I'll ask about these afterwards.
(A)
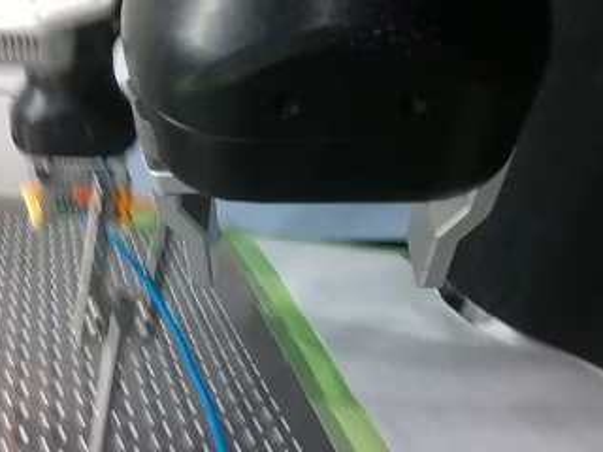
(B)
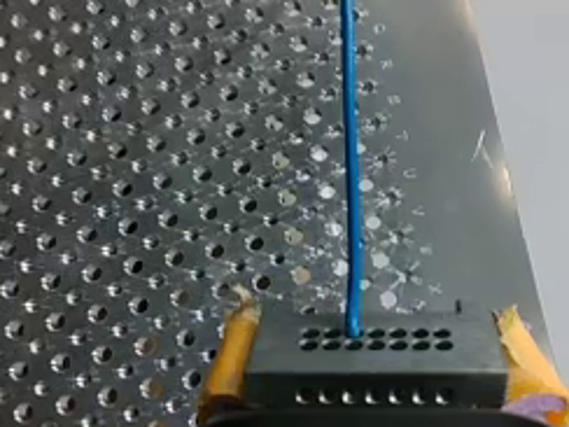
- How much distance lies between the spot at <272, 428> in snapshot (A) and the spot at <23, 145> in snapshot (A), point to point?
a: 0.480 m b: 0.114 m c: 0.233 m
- c
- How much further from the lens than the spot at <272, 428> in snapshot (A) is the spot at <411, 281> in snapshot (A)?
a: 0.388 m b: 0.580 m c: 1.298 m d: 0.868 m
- a
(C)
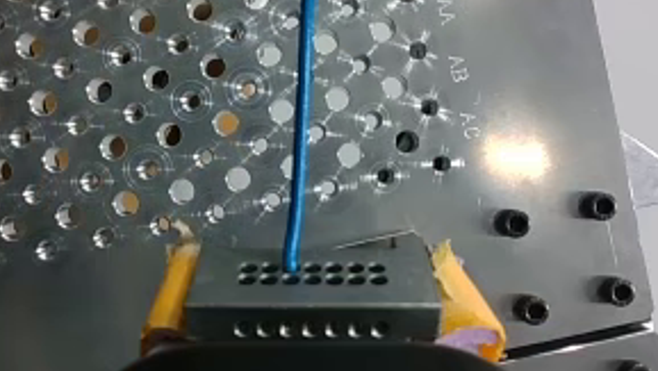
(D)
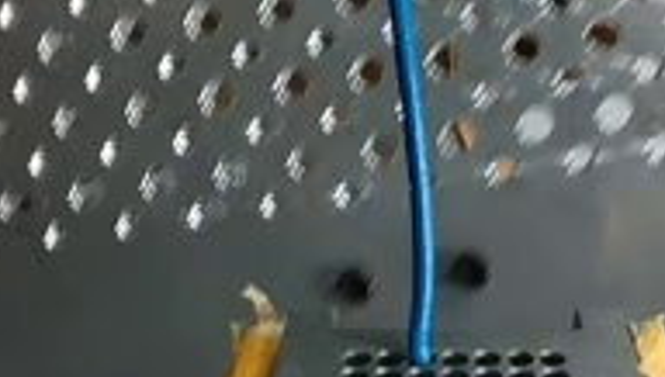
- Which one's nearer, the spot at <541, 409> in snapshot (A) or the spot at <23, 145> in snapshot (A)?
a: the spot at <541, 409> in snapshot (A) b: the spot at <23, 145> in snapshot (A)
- b
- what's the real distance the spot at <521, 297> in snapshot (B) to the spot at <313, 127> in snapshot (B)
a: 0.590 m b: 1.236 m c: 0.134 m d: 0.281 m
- c
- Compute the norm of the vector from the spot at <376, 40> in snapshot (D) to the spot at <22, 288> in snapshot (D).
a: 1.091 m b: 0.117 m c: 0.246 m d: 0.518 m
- b
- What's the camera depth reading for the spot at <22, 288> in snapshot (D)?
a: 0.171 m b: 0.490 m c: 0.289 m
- c
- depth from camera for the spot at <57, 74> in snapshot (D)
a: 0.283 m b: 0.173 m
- a
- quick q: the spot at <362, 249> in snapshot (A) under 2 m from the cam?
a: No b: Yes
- b
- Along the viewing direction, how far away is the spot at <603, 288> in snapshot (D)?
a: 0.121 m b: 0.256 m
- b
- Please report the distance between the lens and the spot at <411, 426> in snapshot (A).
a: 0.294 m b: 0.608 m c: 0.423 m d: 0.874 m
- c
